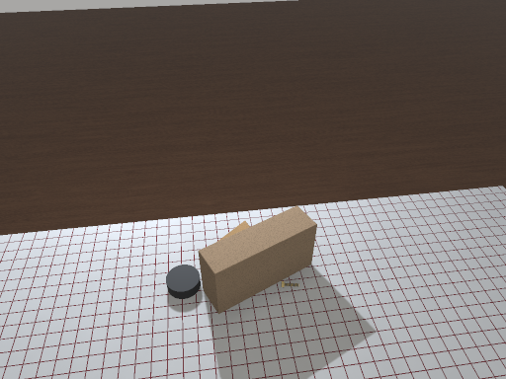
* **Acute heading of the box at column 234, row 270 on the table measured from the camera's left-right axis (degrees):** 33 deg
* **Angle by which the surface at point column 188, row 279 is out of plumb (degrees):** 90 deg
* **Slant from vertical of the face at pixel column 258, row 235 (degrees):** 90 deg
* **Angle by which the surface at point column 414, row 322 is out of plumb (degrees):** 90 deg
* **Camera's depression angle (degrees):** 40 deg
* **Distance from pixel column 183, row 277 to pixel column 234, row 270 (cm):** 12 cm
